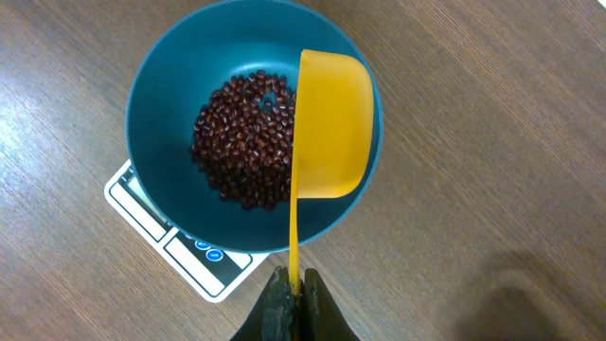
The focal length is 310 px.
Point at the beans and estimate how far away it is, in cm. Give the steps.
Location: (241, 142)
Endpoints: (238, 203), (246, 75)
Apparent size = √((246 − 238)² + (203 − 75)²) = 128 px
True size ≈ 10.8 cm
Distance from the camera = focal length × true size ÷ apparent size = 310 × 10.8 ÷ 128 = 26.2 cm
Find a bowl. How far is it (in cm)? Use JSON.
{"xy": [162, 90], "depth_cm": 22.0}
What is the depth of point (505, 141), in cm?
30.5
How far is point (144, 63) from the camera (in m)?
0.200
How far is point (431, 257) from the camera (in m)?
0.301
